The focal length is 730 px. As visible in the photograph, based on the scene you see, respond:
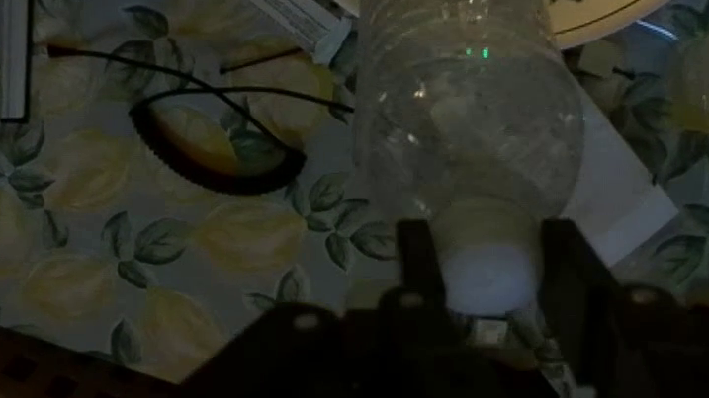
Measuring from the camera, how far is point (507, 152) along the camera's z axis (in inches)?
6.97

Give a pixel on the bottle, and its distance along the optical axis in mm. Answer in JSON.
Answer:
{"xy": [468, 97], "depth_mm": 181}

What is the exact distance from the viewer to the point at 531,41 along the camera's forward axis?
196 millimetres

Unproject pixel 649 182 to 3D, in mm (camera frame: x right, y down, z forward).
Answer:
(216, -12, 531)

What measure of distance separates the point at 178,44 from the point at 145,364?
0.937 ft

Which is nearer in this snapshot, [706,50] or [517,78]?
[517,78]

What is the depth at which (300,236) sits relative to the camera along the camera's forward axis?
0.58 meters

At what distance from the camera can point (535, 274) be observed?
162 mm

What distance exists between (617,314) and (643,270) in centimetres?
48.4

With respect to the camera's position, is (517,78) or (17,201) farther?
(17,201)

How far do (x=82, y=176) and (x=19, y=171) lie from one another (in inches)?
2.02

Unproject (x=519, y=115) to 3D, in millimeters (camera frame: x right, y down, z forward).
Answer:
(41, -21, 181)

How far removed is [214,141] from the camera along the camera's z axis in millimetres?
558

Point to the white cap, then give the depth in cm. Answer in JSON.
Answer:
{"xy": [488, 282], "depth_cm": 16.0}

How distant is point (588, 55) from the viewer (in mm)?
517

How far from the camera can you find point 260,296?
0.61m

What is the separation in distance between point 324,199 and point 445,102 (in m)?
0.39

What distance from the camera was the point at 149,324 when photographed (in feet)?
2.05
